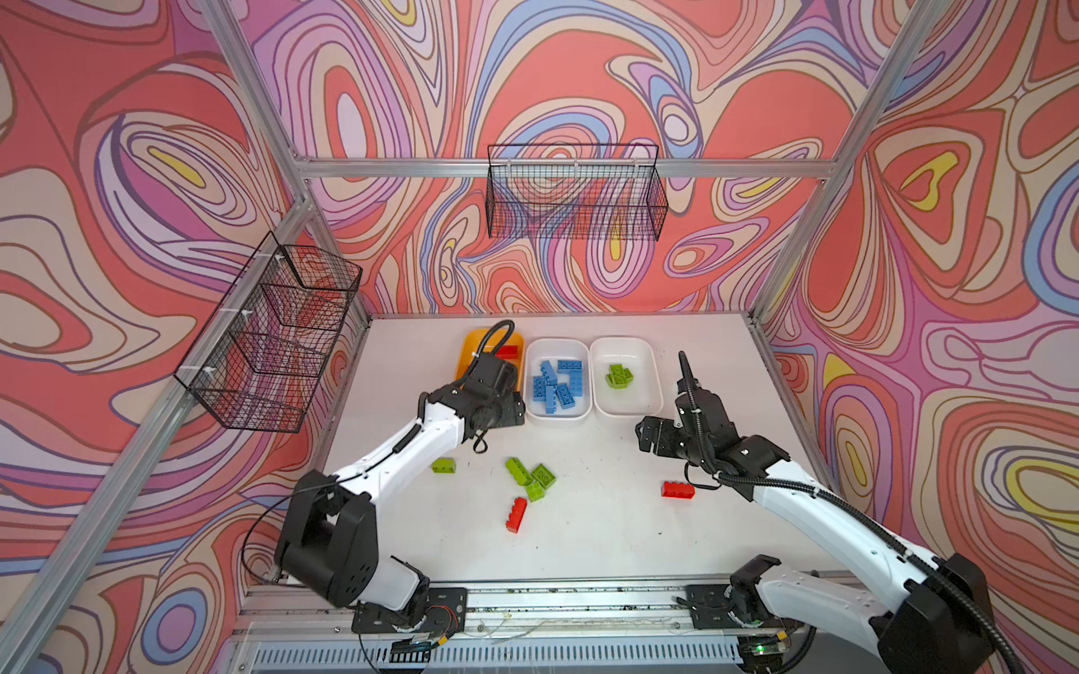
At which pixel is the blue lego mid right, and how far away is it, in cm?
(563, 366), 108.8 cm
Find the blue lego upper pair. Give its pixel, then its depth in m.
(549, 377), 1.064 m
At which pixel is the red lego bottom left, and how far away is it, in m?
(517, 511), 0.845 m
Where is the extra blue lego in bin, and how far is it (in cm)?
(577, 378), 107.8 cm
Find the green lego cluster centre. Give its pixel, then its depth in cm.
(536, 482), 89.0 cm
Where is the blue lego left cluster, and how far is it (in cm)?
(539, 384), 105.1 cm
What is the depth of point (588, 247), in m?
1.128
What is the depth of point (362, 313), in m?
1.242
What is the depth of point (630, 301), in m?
1.263
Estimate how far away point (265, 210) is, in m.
0.848
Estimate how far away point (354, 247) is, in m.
1.089
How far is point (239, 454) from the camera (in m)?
0.763
